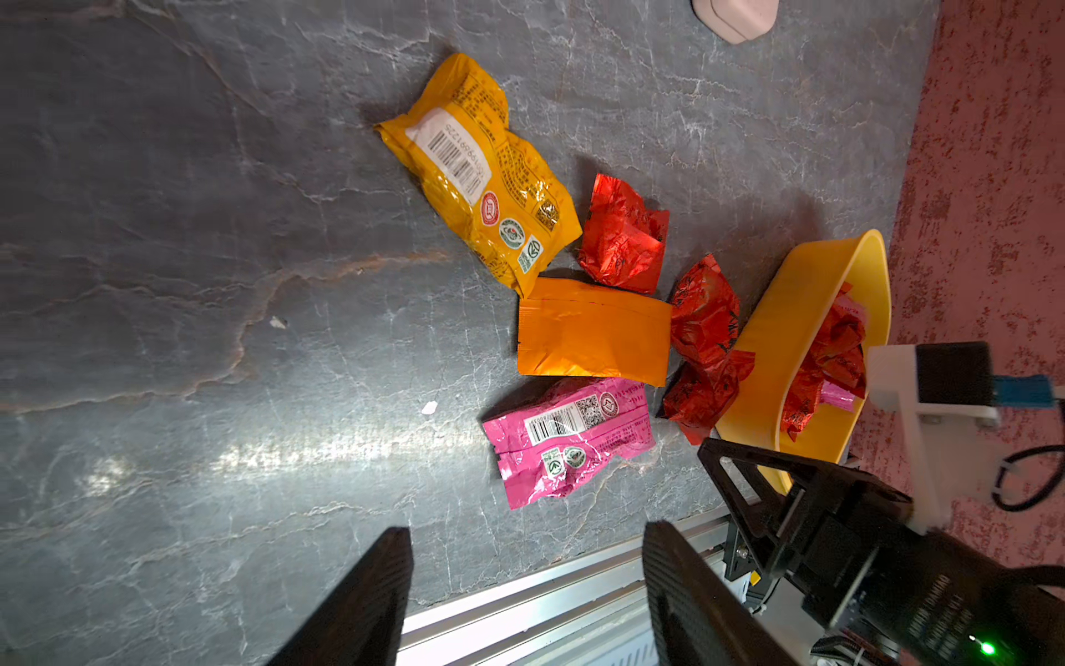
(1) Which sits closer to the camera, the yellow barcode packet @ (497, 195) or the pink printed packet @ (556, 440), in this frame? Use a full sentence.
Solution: Comparing how far the yellow barcode packet @ (497, 195) and the pink printed packet @ (556, 440) are from the camera, the nearer is the yellow barcode packet.
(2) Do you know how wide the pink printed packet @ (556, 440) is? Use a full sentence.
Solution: The real-world width of the pink printed packet @ (556, 440) is close to 5.4 cm.
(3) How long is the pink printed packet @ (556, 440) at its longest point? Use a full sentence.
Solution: Lengthwise, the pink printed packet @ (556, 440) comes in at around 10.7 cm.
